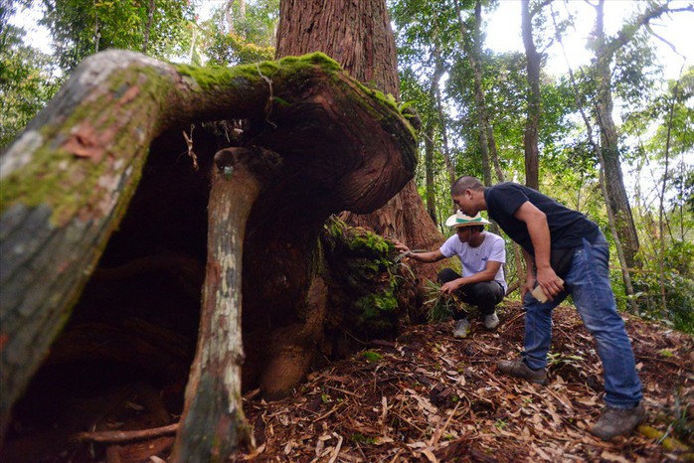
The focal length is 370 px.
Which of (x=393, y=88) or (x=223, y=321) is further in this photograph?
(x=393, y=88)

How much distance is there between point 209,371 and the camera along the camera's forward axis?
4.95 ft

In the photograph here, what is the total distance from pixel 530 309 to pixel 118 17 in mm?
11796

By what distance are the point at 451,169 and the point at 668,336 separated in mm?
6447

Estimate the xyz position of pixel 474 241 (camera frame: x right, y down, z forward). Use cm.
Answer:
(159, 13, 466)

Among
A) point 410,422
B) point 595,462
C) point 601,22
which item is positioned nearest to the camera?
point 595,462

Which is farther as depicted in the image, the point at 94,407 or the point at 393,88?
the point at 393,88

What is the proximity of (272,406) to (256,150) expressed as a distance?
202 centimetres

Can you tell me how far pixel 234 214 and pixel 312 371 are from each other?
2.03 metres

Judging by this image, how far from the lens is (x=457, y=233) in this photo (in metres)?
4.71

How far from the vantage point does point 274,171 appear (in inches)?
101

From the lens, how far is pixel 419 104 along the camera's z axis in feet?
30.4

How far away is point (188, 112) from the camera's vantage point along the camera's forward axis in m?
1.93

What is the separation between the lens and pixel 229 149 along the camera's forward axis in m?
2.37

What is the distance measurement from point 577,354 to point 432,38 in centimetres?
784

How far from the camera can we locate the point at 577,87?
28.4 feet

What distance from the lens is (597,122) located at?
9.17 meters

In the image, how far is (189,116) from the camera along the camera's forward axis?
77.0 inches

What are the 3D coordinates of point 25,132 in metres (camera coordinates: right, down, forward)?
(-1.08, -0.33, 1.25)

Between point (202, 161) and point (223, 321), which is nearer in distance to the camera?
point (223, 321)

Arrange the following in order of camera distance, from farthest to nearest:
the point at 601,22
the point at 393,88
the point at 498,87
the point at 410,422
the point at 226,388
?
1. the point at 601,22
2. the point at 498,87
3. the point at 393,88
4. the point at 410,422
5. the point at 226,388

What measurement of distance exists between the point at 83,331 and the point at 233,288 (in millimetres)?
1523

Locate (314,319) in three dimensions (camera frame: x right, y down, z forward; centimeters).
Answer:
(-31, 83, 354)
